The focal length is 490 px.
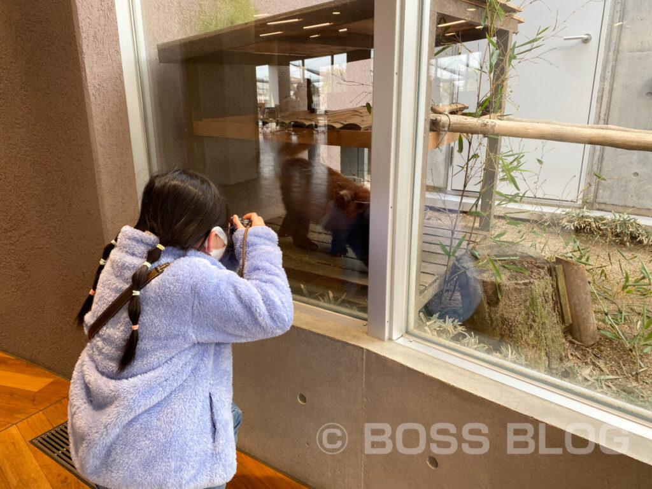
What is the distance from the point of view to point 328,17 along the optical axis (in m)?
1.34

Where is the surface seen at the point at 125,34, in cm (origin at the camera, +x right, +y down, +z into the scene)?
(-68, -72, 168)

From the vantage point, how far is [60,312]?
2.10 m

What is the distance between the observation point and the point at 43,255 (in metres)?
2.07

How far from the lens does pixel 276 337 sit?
153cm

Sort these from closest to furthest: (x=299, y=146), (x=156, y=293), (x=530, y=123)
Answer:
(x=156, y=293), (x=530, y=123), (x=299, y=146)

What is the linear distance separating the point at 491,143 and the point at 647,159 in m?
0.33

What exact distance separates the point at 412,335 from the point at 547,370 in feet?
1.20

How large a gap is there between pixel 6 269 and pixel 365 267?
181 centimetres

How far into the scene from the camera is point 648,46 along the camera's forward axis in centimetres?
90

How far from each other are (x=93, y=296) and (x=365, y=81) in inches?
32.7

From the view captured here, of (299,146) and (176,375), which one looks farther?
(299,146)

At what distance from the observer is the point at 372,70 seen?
47.8 inches

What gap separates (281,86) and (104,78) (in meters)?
0.61

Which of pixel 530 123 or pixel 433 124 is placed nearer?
pixel 530 123

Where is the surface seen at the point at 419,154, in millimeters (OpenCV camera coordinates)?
(243, -235, 1277)

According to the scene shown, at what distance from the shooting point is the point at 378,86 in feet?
3.93

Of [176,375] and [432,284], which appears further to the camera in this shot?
[432,284]

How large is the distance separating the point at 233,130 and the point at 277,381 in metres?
0.88

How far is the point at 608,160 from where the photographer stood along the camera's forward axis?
0.98 metres

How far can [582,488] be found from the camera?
1034 millimetres

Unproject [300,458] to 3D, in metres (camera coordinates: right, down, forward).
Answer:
(-0.08, 0.70, 1.60)

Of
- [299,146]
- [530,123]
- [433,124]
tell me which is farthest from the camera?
[299,146]
